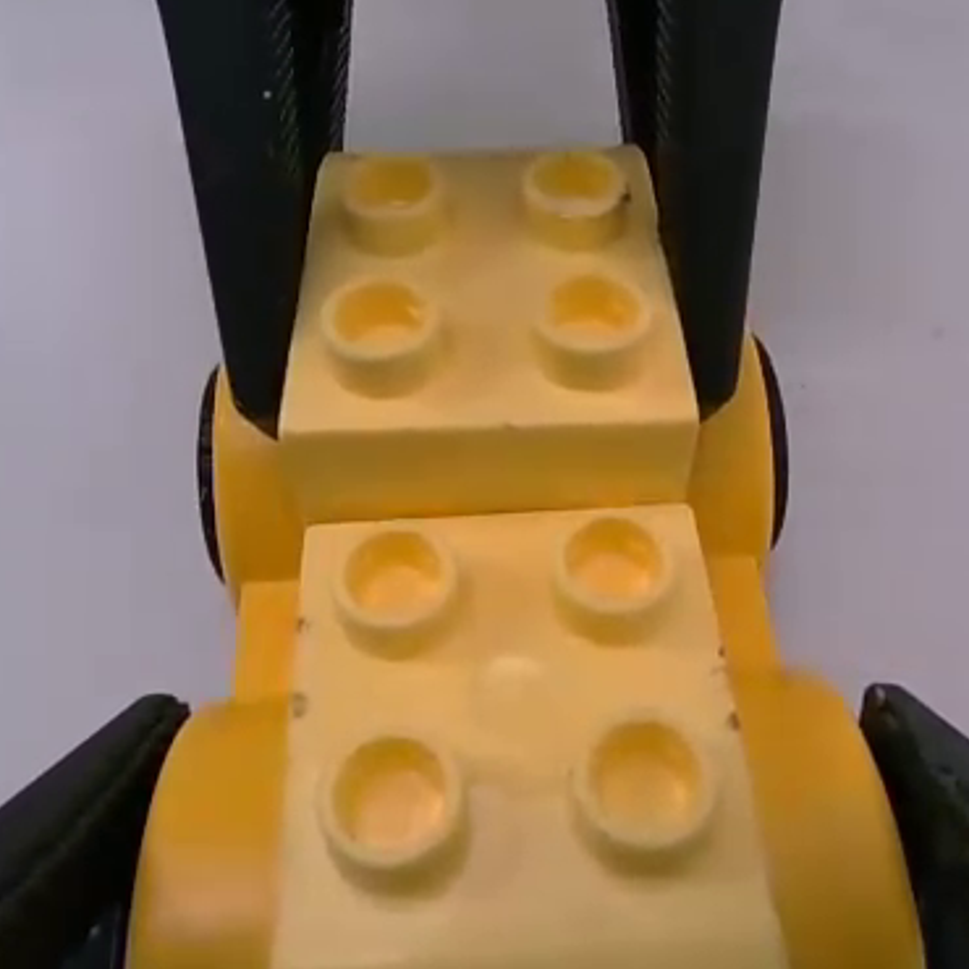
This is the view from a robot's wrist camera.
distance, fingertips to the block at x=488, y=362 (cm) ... 4
